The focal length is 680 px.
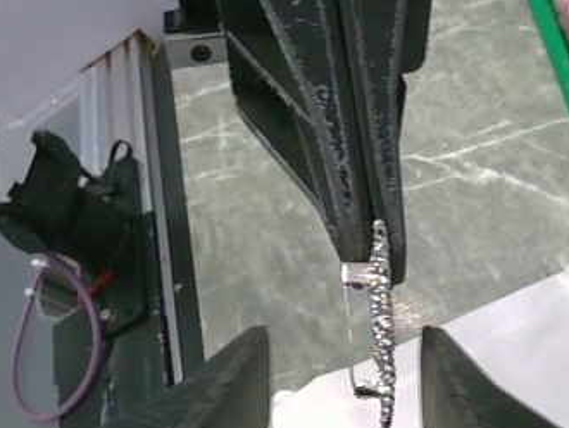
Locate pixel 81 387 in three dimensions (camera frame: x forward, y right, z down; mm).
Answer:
(600, -173, 150)

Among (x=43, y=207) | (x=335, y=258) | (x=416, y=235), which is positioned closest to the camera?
(x=416, y=235)

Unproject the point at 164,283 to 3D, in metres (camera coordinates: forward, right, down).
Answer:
(0.621, -0.106, 0.063)

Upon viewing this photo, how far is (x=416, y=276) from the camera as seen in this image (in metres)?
0.472

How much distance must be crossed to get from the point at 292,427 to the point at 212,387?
37.8 cm

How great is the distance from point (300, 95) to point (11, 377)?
1.973 ft

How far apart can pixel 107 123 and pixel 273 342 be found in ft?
1.266

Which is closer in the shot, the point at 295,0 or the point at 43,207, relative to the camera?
the point at 295,0

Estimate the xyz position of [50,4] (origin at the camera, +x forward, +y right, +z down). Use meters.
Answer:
(0.813, -0.260, -0.234)

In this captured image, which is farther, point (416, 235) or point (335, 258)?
point (335, 258)

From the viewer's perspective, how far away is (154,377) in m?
0.569

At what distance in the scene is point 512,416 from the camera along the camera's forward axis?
0.088 metres

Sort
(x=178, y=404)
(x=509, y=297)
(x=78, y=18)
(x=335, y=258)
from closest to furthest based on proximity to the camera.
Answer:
(x=178, y=404)
(x=509, y=297)
(x=335, y=258)
(x=78, y=18)

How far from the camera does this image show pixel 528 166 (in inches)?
18.15

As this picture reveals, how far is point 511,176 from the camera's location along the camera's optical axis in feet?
1.527

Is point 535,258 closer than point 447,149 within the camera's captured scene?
Yes

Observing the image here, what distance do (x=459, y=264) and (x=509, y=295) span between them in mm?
46

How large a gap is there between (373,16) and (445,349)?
7.6 cm

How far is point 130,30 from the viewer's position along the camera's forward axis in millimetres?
852

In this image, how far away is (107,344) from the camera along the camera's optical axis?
24.36 inches

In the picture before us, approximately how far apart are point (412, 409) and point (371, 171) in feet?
1.000

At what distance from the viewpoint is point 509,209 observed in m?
0.454

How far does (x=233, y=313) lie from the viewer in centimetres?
55.6
